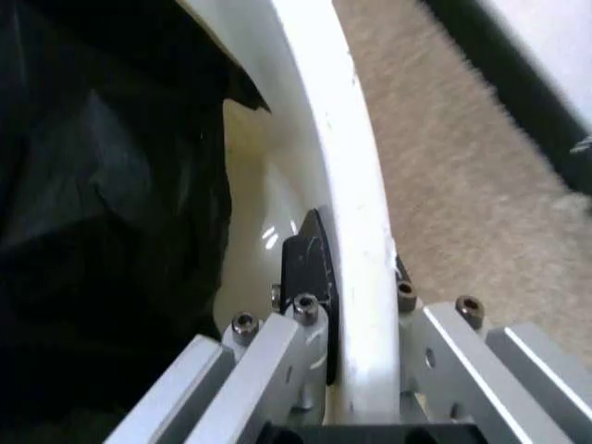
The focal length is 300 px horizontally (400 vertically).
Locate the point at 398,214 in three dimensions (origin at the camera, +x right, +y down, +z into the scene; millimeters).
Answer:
(118, -7, 335)

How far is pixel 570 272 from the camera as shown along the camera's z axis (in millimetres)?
309

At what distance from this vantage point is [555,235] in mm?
312

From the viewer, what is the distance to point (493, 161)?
32.5cm

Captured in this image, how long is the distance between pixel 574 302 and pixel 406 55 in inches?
10.42

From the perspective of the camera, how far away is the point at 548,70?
0.851ft

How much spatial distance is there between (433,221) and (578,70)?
14.9 centimetres

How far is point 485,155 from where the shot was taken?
1.072 feet

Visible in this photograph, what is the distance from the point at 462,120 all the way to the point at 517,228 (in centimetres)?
10.5

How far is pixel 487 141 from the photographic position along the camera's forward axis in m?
0.33

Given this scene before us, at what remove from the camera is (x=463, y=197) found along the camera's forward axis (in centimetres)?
32.8

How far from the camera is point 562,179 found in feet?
1.02

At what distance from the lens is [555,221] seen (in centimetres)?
31.3

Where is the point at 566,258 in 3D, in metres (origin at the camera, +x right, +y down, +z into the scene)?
(0.287, 0.029, 0.310)

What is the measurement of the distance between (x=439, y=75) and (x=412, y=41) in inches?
1.70

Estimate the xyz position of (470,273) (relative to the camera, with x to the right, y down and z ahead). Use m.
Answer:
(0.194, 0.042, 0.324)

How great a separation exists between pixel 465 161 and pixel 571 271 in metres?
0.14

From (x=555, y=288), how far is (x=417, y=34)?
0.25 m
